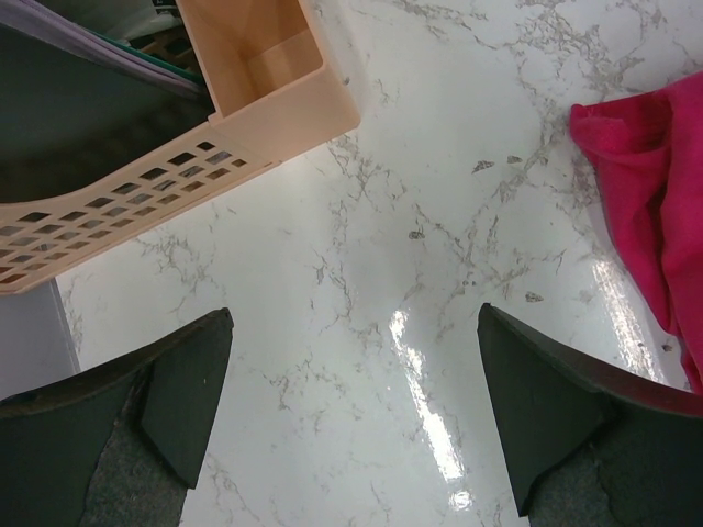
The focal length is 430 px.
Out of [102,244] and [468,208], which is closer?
[468,208]

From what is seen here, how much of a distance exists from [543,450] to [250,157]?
24.6cm

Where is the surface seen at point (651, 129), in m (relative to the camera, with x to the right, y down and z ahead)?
(0.173, -0.080, 0.251)

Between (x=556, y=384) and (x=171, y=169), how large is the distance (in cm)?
24.3

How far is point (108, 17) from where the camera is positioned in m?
0.23

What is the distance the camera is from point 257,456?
31.4cm

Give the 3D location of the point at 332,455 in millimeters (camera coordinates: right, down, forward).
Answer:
(-18, 134, 303)

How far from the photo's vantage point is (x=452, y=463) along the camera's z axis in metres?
0.29

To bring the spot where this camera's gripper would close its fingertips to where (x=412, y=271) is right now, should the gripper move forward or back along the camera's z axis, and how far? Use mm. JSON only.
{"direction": "forward", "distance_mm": 143}

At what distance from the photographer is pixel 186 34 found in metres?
0.27

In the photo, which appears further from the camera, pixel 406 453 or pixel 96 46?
pixel 406 453

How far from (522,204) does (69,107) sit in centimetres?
25.2

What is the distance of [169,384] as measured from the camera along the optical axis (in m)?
0.10

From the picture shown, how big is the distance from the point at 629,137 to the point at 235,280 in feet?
0.89

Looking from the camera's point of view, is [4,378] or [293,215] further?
[4,378]

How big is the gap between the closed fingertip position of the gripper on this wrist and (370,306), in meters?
0.15

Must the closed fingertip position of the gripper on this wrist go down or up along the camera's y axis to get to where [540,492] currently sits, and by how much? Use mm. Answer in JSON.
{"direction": "down", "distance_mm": 34}

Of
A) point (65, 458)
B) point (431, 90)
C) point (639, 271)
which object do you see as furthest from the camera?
point (431, 90)

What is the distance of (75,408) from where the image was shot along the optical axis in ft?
0.23

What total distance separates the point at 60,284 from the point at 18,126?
0.21m

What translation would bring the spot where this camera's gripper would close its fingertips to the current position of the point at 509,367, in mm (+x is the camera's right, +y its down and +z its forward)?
(44, 10, -30)

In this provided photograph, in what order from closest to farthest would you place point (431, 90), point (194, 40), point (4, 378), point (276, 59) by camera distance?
point (194, 40), point (431, 90), point (276, 59), point (4, 378)

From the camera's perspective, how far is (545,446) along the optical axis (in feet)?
0.32

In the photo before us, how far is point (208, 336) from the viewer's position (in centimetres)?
12.5

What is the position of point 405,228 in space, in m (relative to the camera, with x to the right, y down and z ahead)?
(0.033, -0.025, 0.293)

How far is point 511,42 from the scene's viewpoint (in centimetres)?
28.0

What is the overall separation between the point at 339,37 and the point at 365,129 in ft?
0.23
